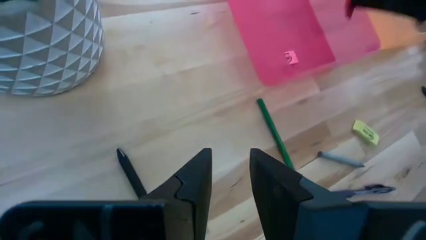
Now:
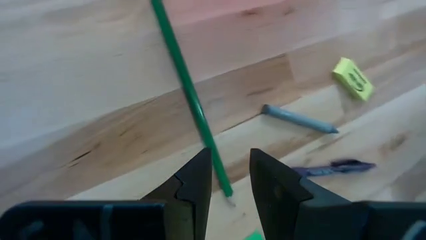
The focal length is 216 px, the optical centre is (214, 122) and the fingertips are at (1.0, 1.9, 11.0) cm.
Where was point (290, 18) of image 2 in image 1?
[322, 102]
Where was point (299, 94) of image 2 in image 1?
[337, 143]
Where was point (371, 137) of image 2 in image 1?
[386, 169]
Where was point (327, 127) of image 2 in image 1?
[356, 163]
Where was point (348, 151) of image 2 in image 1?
[374, 178]
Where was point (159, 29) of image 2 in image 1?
[261, 114]
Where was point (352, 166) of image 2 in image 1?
[380, 188]
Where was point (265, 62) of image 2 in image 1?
[315, 126]
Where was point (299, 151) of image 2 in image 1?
[343, 179]
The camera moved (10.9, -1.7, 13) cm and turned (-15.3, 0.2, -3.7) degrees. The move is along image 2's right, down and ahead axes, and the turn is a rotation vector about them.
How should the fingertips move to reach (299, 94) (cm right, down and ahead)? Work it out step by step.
In image 1: (337, 143)
Lens distortion: small
Without the rotation = (337, 143) rotated by (15.3, -0.2, 3.7) degrees = (337, 93)
Disparity in x = 337 - 299 = 38 px
Pixels from centre = 337 - 214 = 123 px
Depth = (focal length × move right - pixels from centre × move ahead) / disparity = (216 × 10.9 - 123 × 13) / 38 = (2354.4 - 1599) / 38 = 755.4 / 38 = 19.9 cm
Right of the camera = (x - centre x) × depth / focal length = (299 - 214) × 19.9 / 216 = 7.8 cm
Down from the camera = (y - centre y) × depth / focal length = (94 - 122) × 19.9 / 216 = -2.6 cm
From the fingertips = (right, down, depth) - fingertips = (7.8, -2.6, 19.9) - (1.0, 1.9, 11.0) = (6.8, -4.5, 8.9) cm
Between the fingers? no
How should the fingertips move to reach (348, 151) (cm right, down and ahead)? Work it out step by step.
In image 1: (374, 178)
Lens distortion: small, but the shift is too small to rely on once the turn is undone
Estimated depth ≈ 22.8 cm
Right of the camera ≈ 14.3 cm
Down from the camera ≈ 3.1 cm
From the fingertips = (right, down, depth) - fingertips = (14.3, 3.1, 22.8) - (1.0, 1.9, 11.0) = (13.3, 1.2, 11.8) cm
Between the fingers? no
